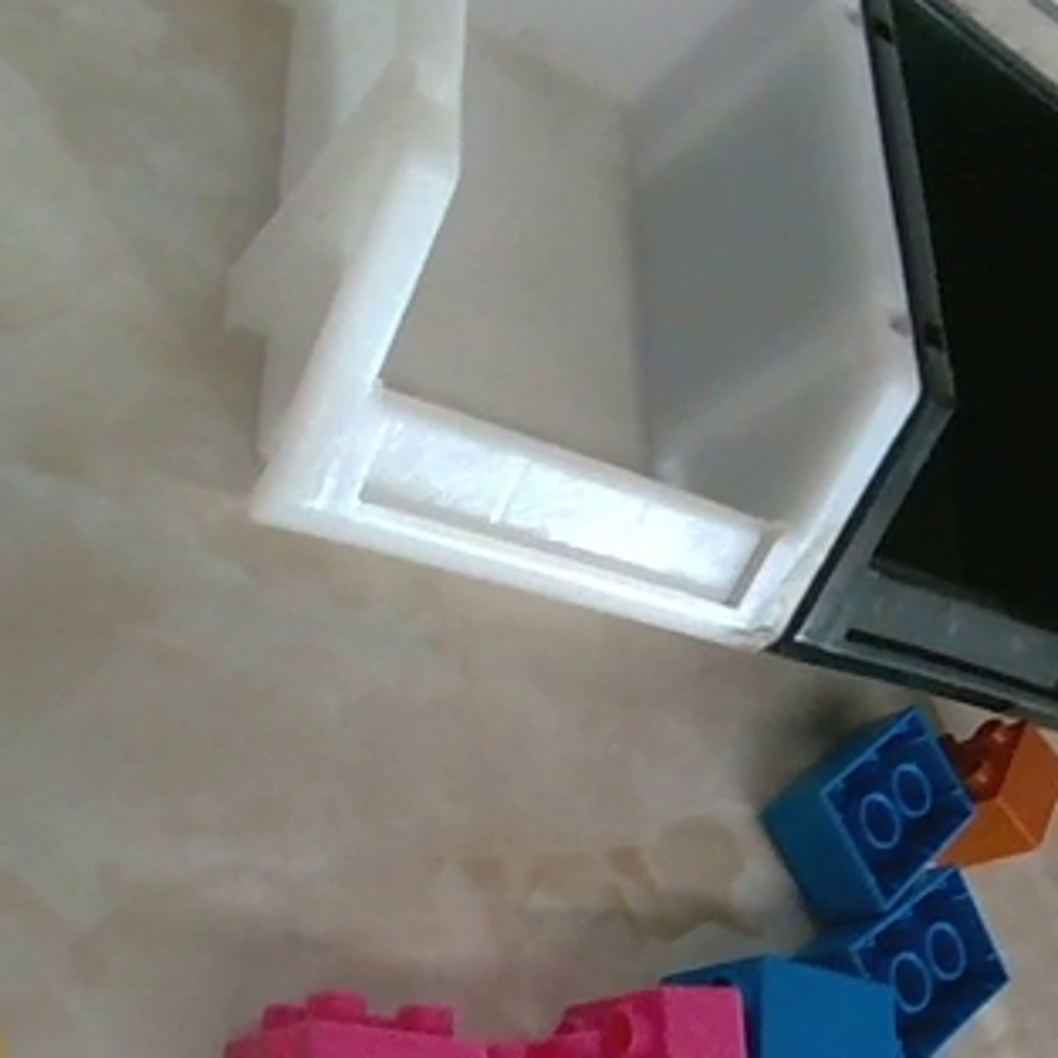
Would the centre of the photo get closer to the blue lego at (870, 816) if the blue lego at (870, 816) were nudged slightly leftward? yes
To centre the blue lego at (870, 816) in view, should the wrist camera pan left or right? right
